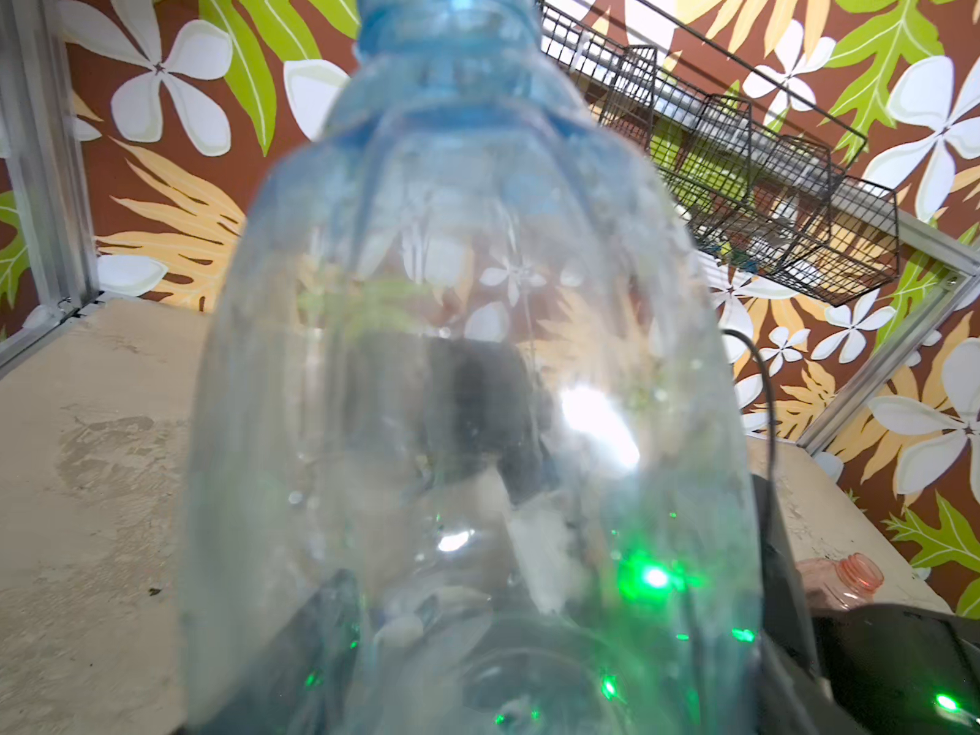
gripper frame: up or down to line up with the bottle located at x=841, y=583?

Down

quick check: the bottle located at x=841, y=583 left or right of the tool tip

Right

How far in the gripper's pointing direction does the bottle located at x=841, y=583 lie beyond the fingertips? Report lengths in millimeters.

178 millimeters

